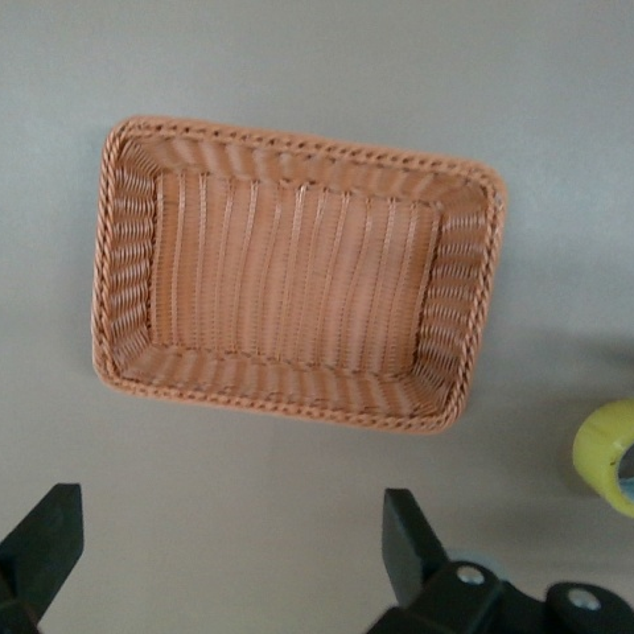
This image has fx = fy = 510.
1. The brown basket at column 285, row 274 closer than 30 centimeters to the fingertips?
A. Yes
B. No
B
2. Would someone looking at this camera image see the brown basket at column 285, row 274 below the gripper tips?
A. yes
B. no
B
